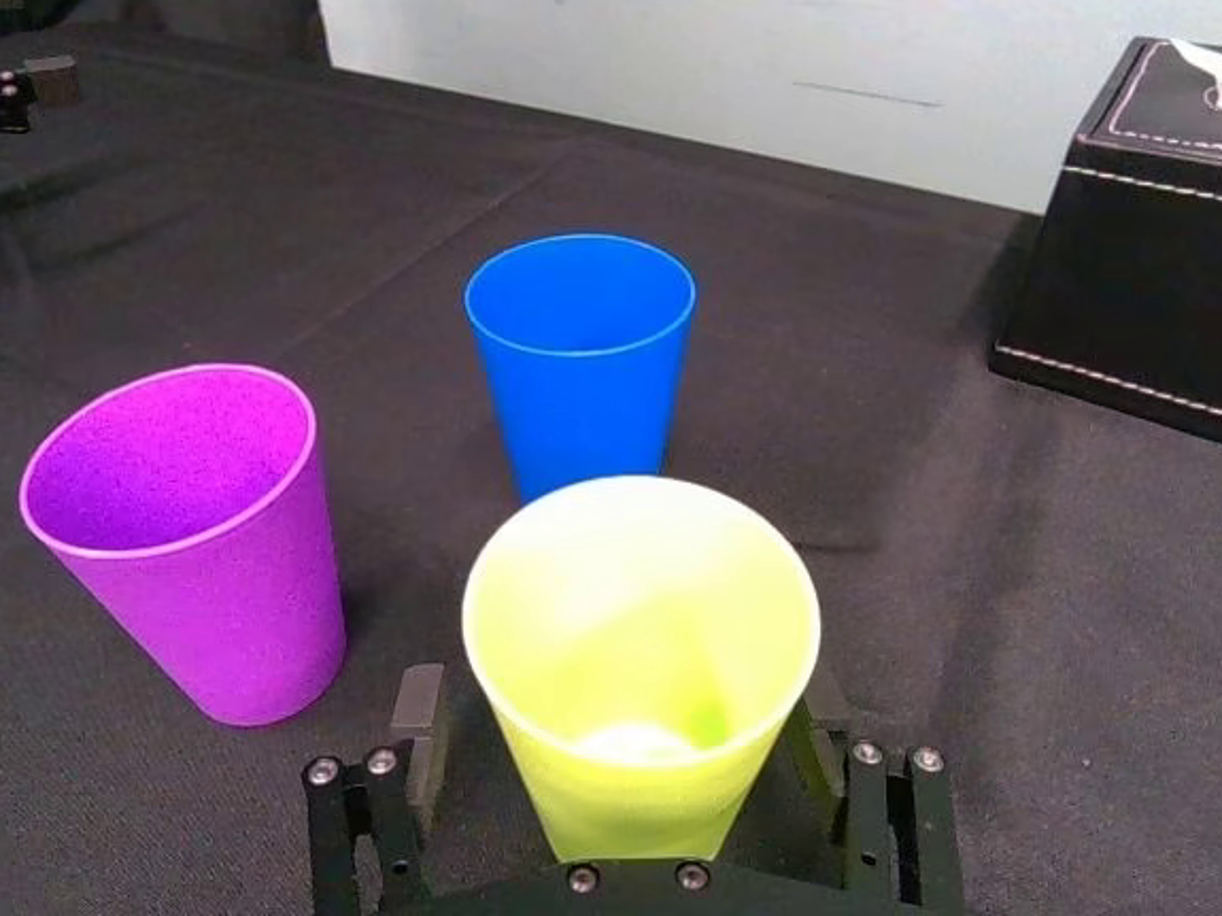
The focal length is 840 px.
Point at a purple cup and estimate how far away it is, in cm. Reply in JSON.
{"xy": [179, 496], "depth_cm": 22.6}
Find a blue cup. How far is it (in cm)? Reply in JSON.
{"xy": [581, 319], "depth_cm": 27.6}
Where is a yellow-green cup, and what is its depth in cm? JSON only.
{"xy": [642, 623], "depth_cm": 18.4}
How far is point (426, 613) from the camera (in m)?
0.253
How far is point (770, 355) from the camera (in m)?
0.345
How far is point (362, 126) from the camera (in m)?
0.554
